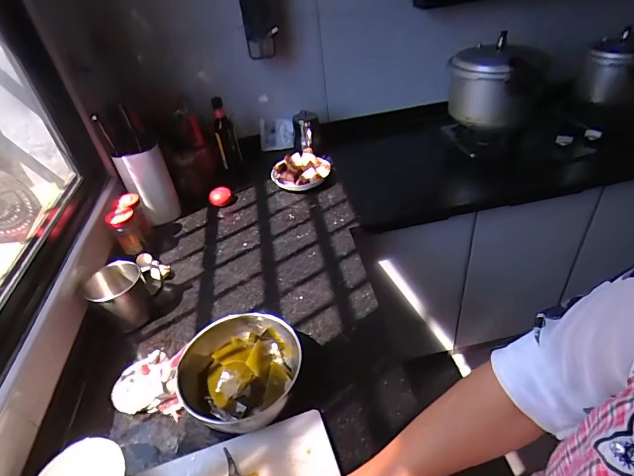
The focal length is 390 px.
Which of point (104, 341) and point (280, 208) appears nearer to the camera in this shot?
point (104, 341)

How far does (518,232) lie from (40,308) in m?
1.248

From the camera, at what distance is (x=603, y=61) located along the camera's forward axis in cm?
118.8

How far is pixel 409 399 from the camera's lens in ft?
2.134

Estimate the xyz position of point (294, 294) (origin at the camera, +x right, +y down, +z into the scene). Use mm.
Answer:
(-49, 124, 872)

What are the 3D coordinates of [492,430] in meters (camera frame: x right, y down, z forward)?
(0.159, 0.174, 0.357)

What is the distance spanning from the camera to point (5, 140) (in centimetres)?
99.7

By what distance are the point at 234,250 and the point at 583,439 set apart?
0.860 m

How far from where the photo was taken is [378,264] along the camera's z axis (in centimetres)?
122.0

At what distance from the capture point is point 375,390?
0.681m

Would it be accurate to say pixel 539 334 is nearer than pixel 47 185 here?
Yes

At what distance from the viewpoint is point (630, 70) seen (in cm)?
121.4

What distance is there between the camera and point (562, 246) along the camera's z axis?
1.317 m

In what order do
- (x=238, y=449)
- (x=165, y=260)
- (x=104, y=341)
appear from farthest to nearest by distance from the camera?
(x=165, y=260) > (x=104, y=341) > (x=238, y=449)

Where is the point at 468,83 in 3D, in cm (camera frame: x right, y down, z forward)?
(43.4, -44.5, 113.4)

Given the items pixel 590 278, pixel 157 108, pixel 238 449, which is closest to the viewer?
pixel 238 449

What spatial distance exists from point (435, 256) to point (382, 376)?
0.623 meters

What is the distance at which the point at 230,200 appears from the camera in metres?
1.222

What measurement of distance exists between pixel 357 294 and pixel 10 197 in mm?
860

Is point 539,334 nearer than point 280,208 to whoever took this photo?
Yes

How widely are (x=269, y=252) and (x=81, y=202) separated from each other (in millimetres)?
503

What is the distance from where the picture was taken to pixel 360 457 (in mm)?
594

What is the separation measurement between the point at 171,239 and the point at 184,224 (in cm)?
7.6
